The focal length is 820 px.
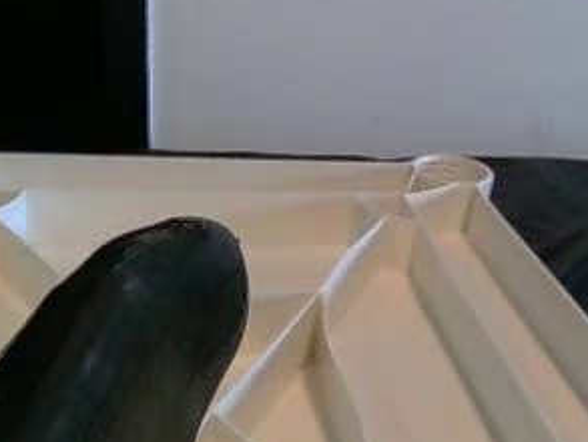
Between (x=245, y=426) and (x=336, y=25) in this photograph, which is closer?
(x=245, y=426)

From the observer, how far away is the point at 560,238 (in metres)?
0.512

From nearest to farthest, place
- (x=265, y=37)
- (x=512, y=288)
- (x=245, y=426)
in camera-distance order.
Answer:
(x=245, y=426) → (x=512, y=288) → (x=265, y=37)

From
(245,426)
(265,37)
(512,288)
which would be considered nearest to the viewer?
(245,426)

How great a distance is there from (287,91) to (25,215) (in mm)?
303

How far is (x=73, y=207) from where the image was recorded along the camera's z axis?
436 mm

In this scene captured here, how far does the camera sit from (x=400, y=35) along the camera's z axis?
2.189ft

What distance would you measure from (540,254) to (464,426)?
8.10 inches

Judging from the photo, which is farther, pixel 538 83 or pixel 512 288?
pixel 538 83

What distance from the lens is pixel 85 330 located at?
7.2cm

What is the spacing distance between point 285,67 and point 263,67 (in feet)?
0.058

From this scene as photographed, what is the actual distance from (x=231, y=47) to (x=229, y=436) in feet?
1.431

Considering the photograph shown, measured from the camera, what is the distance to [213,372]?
97 mm

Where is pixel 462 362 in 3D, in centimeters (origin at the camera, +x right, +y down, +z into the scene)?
(7.4, 6.2, 34.9)

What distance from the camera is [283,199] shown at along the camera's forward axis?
0.466 meters

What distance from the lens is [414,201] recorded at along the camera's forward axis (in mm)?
471

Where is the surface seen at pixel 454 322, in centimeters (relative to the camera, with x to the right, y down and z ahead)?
(7.5, 4.7, 37.4)

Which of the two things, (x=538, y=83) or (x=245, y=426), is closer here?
(x=245, y=426)

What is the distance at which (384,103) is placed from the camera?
68.8cm

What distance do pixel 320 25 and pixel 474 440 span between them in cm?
43.2

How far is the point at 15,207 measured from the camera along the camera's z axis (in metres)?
0.422

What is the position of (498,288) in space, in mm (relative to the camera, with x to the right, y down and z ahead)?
(104, 34, 403)

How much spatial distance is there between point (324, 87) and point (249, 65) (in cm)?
6.3
